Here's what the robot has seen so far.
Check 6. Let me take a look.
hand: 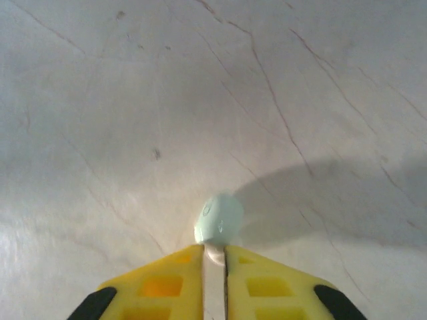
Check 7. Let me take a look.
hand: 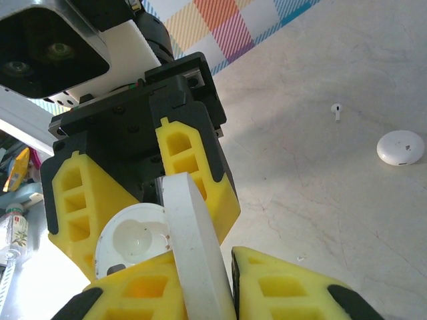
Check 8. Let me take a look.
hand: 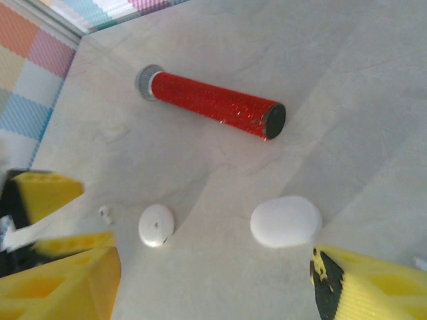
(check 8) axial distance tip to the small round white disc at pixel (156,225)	17 cm.
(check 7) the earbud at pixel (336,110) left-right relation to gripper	Right.
